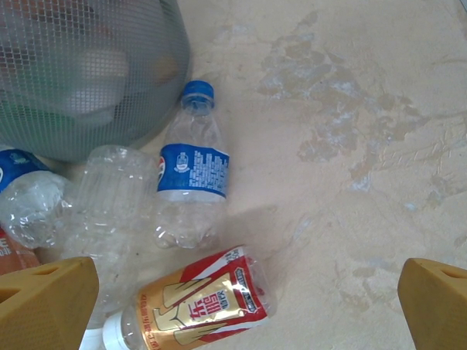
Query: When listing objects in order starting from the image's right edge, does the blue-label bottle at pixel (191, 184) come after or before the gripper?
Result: after
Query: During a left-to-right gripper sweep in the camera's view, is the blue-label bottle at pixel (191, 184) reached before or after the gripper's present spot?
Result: before
